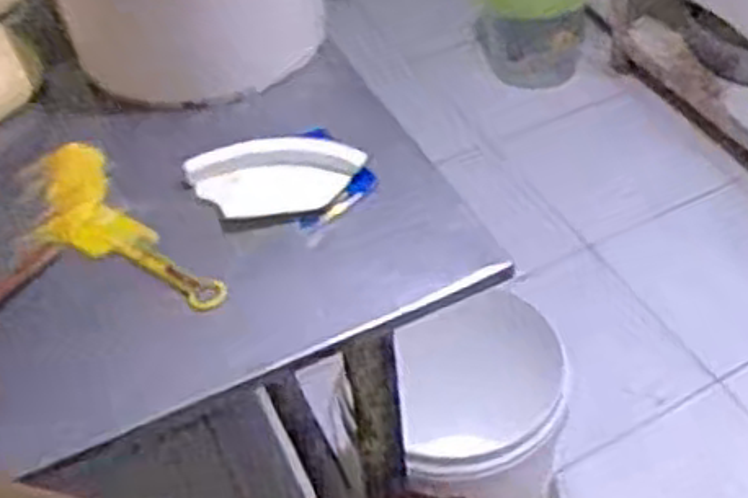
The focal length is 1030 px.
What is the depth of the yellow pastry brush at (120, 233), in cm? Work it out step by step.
Edge pixels: (57, 146), (207, 310)
Real span across the line of sight ≈ 21.5 cm
Apparent span = √((207 − 57)² + (310 − 146)²) = 222 px
Depth = focal length × real span ÷ apparent span = 1030 × 21.5 ÷ 222 = 99.8 cm
